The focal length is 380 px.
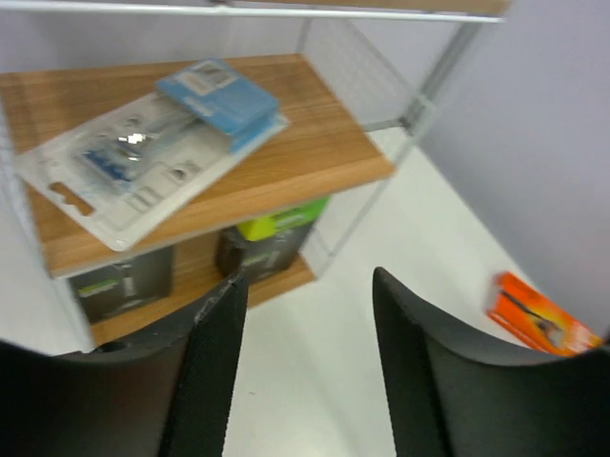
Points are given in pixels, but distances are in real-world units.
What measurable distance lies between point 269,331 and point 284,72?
1.053 feet

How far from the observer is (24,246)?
45.8cm

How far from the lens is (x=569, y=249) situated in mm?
700

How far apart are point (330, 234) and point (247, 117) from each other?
13.28 inches

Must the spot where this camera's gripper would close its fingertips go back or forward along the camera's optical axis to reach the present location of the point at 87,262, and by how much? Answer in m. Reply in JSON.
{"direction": "forward", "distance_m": 0.080}

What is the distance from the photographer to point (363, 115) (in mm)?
802

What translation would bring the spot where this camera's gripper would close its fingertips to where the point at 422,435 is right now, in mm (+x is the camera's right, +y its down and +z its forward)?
(26, 27, -67)

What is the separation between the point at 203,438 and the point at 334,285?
484mm

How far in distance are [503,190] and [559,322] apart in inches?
10.88

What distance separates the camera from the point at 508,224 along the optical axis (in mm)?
783

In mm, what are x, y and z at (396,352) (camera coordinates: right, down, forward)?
(24, 34, 104)

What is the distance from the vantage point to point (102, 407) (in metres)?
0.053

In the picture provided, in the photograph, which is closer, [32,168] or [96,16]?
[32,168]

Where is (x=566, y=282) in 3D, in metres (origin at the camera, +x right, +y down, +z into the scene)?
(0.498, 0.102, 0.720)

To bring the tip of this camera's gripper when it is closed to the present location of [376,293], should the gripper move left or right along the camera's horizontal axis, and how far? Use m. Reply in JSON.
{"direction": "right", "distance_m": 0.026}

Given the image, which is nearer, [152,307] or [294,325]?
[152,307]

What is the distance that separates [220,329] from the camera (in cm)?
10.6

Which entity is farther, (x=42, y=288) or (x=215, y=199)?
(x=42, y=288)

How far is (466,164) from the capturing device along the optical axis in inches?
32.39

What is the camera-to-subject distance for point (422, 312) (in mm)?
96

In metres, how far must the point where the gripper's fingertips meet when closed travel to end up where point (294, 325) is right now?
0.381

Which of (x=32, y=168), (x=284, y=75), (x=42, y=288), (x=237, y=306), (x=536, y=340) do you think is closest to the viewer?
(x=237, y=306)

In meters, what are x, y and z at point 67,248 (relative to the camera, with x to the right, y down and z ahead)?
(-0.151, 0.011, 0.229)

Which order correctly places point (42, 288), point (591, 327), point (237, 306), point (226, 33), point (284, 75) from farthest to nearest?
1. point (591, 327)
2. point (226, 33)
3. point (42, 288)
4. point (284, 75)
5. point (237, 306)

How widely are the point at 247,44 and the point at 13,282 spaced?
423 mm

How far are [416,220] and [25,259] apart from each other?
60.7 centimetres

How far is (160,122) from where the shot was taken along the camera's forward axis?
0.302 meters
